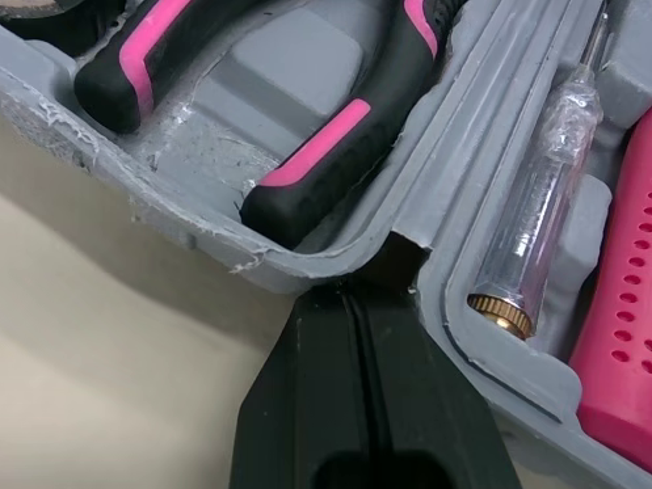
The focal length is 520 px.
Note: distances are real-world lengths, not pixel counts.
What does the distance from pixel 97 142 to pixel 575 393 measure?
3.34 inches

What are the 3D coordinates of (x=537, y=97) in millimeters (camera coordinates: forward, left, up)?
(113, -45, 32)

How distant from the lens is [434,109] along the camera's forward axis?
0.10 m

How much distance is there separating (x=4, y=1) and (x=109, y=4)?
2.0cm

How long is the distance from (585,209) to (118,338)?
97 millimetres

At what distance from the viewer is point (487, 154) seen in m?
0.10

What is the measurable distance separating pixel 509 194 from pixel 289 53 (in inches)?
2.12

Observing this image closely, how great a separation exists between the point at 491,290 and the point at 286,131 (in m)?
0.05

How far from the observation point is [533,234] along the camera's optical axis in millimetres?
99

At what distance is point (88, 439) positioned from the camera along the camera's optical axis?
0.264 feet

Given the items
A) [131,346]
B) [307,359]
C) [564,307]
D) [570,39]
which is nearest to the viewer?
[307,359]

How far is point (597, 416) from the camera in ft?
0.28

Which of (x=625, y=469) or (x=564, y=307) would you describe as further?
(x=564, y=307)

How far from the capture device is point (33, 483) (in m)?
0.08

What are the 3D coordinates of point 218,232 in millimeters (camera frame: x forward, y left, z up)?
(78, 16, 2)

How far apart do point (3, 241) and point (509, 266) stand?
9.0 centimetres

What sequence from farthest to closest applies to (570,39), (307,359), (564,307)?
(570,39)
(564,307)
(307,359)

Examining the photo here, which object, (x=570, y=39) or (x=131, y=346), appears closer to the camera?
(x=131, y=346)

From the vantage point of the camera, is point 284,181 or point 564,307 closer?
point 284,181

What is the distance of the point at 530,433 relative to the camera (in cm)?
7.9

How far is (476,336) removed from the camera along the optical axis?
0.268ft

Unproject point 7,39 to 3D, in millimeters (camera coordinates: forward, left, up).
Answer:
(83, 53, 34)

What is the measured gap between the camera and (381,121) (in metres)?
0.10
